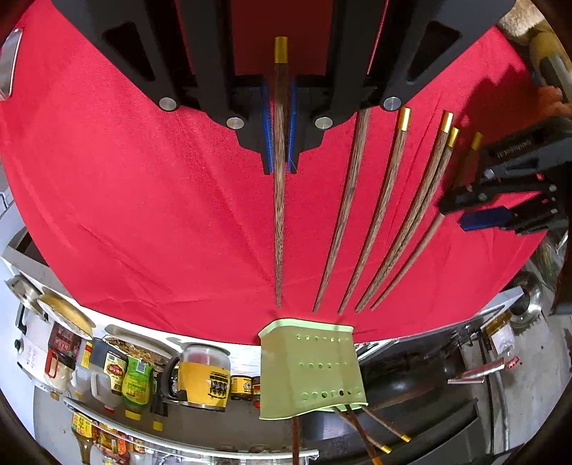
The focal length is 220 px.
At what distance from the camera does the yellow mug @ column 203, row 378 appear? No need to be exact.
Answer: 295mm.
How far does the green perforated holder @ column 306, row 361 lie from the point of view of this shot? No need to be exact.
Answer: 235mm.
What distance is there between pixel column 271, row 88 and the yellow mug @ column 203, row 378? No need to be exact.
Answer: 420mm.
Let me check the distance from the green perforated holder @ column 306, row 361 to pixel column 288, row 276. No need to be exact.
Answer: 126mm.
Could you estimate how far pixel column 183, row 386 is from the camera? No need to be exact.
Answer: 279mm.
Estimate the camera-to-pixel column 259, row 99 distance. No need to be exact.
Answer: 69mm.
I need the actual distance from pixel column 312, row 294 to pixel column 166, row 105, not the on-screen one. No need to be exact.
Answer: 222mm.
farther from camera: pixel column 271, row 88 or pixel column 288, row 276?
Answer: Pixel column 288, row 276.
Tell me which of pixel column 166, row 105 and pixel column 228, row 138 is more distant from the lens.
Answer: Pixel column 228, row 138.
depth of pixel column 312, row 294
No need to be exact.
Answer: 233mm.
